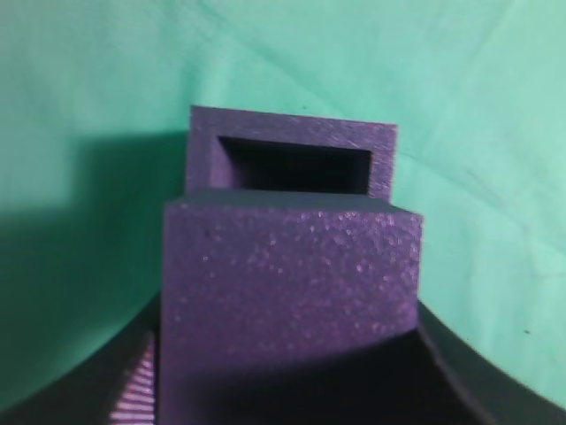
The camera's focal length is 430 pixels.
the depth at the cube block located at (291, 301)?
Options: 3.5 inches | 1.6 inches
3.5 inches
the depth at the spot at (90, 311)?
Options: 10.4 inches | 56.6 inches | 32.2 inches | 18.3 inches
10.4 inches
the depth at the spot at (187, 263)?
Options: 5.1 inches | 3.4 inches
3.4 inches
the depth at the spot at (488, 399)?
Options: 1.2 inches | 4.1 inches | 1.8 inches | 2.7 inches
2.7 inches
